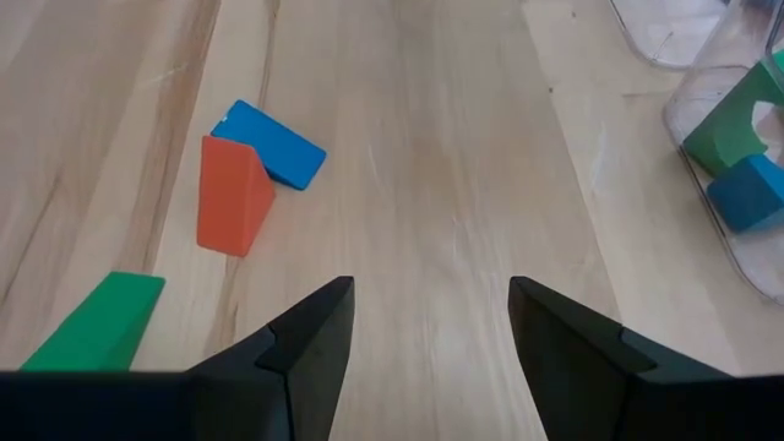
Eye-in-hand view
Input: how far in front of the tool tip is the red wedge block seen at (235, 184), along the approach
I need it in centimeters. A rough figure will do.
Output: ~9cm
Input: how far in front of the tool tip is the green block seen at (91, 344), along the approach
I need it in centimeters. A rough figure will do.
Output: ~5cm
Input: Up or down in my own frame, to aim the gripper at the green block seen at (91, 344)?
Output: down
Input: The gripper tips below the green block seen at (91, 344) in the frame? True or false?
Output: false
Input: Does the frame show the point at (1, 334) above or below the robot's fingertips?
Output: below
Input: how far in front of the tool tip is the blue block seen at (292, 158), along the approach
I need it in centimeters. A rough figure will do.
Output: ~13cm
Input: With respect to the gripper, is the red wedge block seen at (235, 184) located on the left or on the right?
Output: left
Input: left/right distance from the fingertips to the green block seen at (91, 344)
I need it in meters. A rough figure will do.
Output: 0.14m left
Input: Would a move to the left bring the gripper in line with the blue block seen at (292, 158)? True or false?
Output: true
